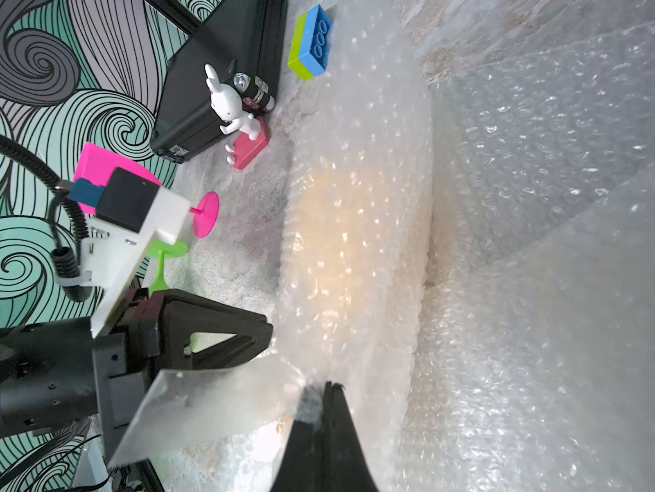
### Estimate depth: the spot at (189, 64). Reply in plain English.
It's roughly 48 cm from the lens.

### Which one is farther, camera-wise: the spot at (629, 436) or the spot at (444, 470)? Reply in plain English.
It would be the spot at (444, 470).

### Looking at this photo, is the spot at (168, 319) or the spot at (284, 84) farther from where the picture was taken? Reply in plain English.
Looks like the spot at (284, 84).

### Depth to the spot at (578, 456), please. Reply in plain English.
15 cm.

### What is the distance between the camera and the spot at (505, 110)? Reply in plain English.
20 cm.

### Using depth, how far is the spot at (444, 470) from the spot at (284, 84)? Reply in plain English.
Approximately 43 cm.

